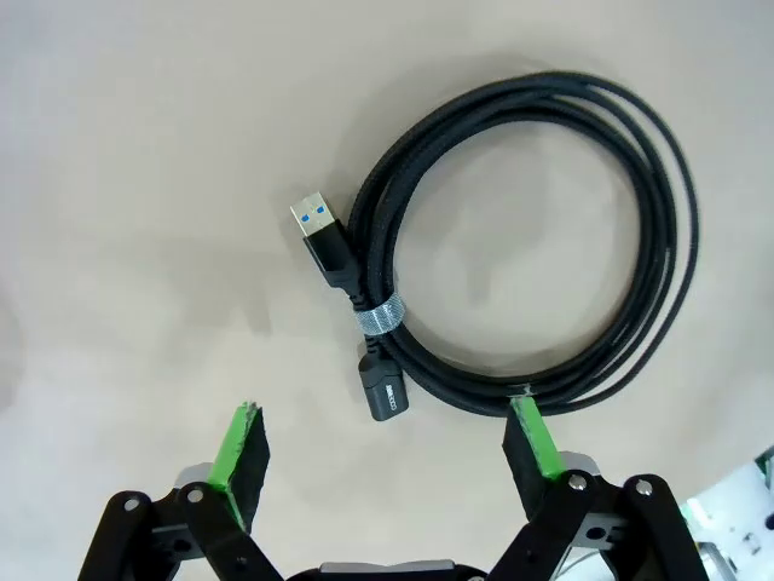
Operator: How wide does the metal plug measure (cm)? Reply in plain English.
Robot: Somewhere near 1.2 centimetres.
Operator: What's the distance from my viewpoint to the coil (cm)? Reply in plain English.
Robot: Depth: 13.6 centimetres.
